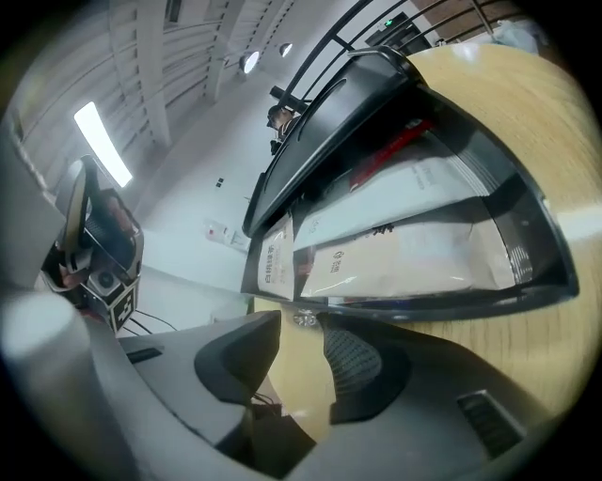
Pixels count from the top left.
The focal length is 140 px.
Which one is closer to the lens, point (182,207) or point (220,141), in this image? point (182,207)
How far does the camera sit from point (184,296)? around 8.2 feet
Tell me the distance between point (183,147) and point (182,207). around 5.1 feet
